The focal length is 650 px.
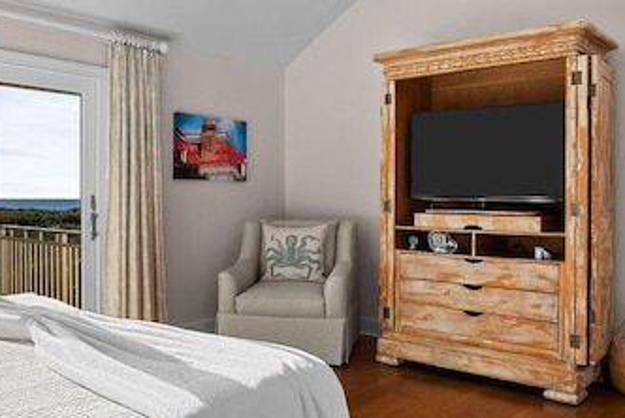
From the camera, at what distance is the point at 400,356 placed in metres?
4.27

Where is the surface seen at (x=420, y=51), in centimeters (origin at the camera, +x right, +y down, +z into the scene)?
(65, -97, 407)

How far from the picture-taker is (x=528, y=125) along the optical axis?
13.1 ft

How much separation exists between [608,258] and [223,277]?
232 cm

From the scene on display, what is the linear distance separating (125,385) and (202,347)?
0.36m

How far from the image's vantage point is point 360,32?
5058mm

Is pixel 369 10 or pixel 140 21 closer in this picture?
pixel 140 21

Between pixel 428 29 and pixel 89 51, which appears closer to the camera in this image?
pixel 89 51

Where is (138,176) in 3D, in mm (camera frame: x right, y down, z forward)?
(-1146, -217, 4190)

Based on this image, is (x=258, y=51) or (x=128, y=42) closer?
(x=128, y=42)

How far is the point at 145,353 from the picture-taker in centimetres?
177

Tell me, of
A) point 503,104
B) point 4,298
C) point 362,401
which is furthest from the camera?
point 503,104

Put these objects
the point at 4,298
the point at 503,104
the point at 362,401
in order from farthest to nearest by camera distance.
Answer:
1. the point at 503,104
2. the point at 362,401
3. the point at 4,298

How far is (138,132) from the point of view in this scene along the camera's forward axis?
420cm

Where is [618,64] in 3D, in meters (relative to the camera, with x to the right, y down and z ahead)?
(1.82, -0.87, 4.09)

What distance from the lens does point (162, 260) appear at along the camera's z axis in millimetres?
4347

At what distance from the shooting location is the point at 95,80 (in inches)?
162

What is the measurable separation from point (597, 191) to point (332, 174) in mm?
2036

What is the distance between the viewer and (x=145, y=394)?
145cm

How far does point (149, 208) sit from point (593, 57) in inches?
110

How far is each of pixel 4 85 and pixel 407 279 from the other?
2753 millimetres

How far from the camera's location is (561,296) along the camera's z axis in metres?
3.75

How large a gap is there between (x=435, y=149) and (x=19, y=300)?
2.78 m
